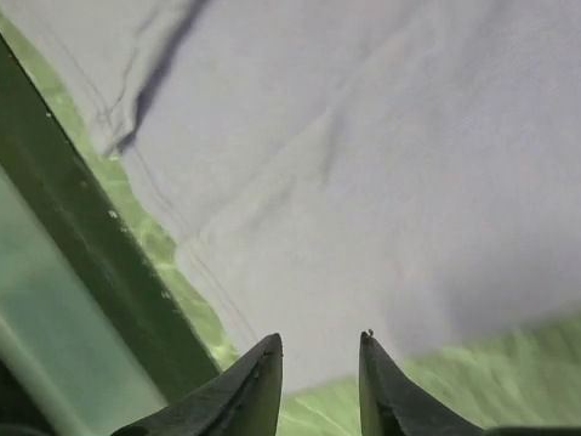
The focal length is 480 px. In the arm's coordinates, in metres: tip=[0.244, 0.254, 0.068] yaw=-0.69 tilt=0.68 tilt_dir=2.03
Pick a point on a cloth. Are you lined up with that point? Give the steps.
Cloth: pixel (432, 174)
Going straight down, the gripper lands at: (413, 264)
Gap right in the picture ~ 0.004 m
Gap up in the picture ~ 0.037 m
Picture right, in the arm's axes = (cos(yaw), sin(yaw)) = (cos(-0.69), sin(-0.69)) = (0.771, -0.637)
Picture up, in the arm's axes = (-sin(yaw), cos(yaw)) = (0.637, 0.771)
Move = gap right * picture right + gap up * picture up = 0.004 * (0.771, -0.637) + 0.037 * (0.637, 0.771) = (0.027, 0.026) m
New position = tip + move = (0.244, 0.254) + (0.027, 0.026) = (0.271, 0.280) m
Length of the move = sqrt(0.027**2 + 0.026**2) = 0.037 m
Lined up (within 0.02 m)? 0.037 >= 0.02, so no
